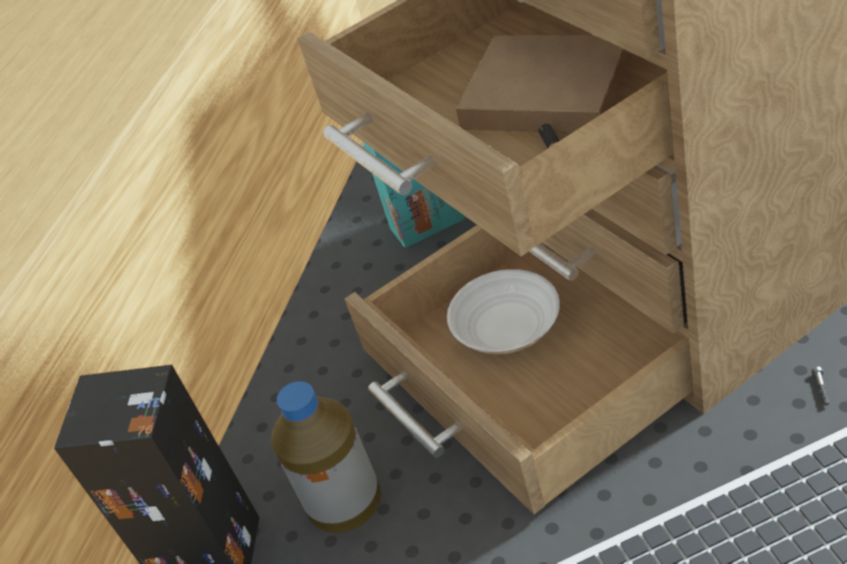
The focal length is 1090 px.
**Question:** How far apart, point to point, are the bottle at [325, 459] and the box at [156, 469]?
(A) 5.3 inches
(B) 10.7 inches
**Answer:** A

**Question:** The box at [156, 469]: more than 10 inches from the lens or not?
(A) Yes
(B) No
**Answer:** A

**Question:** For my depth test, please say which of the bottle at [325, 459] and the bowl at [503, 311] is the farther object.
(A) the bottle
(B) the bowl
**Answer:** B

**Question:** In this picture, how far from the camera is pixel [90, 417]?
(A) 31.4 inches
(B) 61.9 inches
(C) 15.9 inches
**Answer:** A

**Question:** Is it the case that pixel [322, 326] lies farther from the camera than pixel [797, 54]?
(A) No
(B) Yes
**Answer:** B

